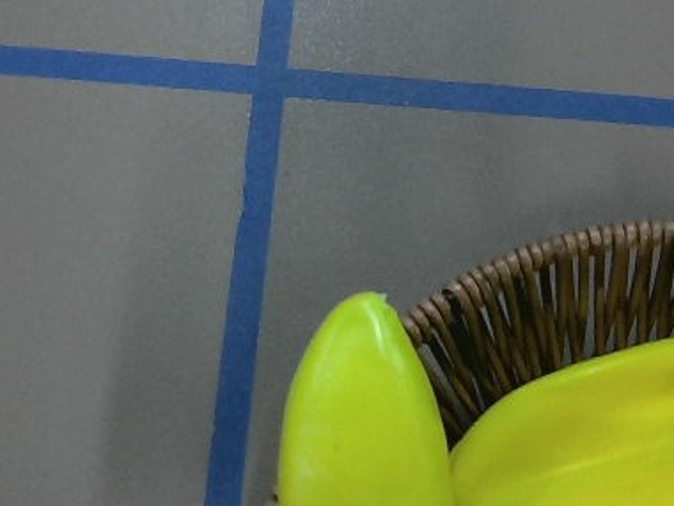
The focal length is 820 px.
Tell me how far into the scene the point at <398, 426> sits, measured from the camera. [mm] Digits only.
170
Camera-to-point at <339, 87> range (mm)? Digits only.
263
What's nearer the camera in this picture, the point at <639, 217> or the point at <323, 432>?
point at <323, 432>
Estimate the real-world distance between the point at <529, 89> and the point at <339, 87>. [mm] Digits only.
62
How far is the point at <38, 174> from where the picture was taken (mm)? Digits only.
252
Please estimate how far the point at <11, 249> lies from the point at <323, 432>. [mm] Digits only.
128
